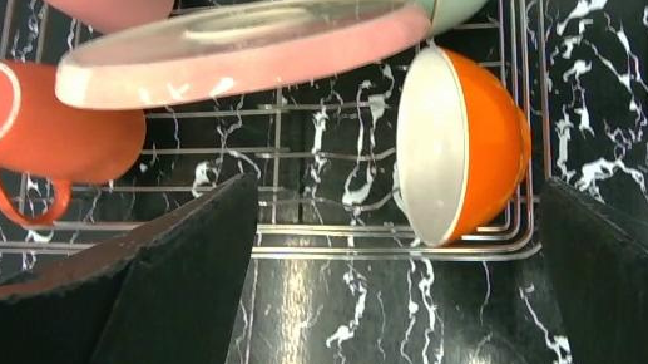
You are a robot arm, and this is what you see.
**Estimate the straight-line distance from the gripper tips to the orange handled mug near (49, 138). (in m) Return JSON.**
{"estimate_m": 0.284}

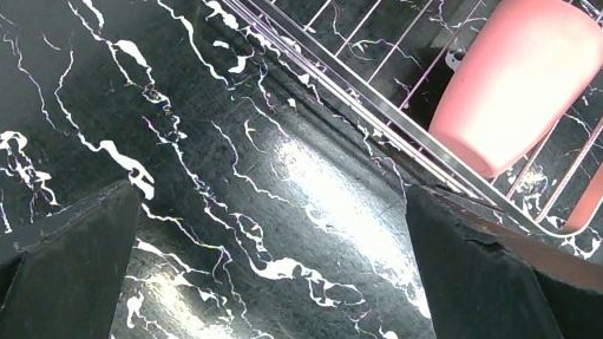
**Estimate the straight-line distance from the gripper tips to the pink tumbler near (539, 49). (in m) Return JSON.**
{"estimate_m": 0.217}

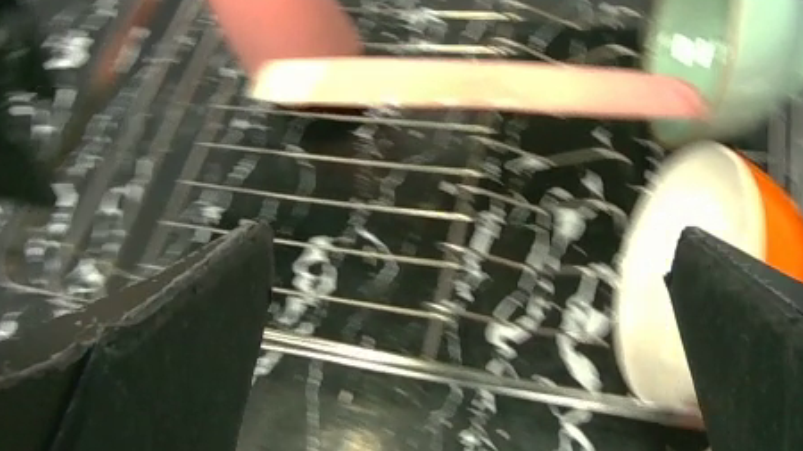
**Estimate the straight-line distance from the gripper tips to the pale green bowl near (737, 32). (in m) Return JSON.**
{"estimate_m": 0.221}

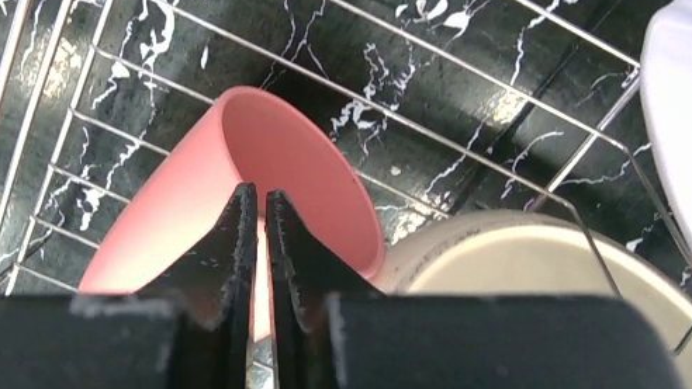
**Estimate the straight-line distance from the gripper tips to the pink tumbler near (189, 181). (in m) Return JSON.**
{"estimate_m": 0.035}

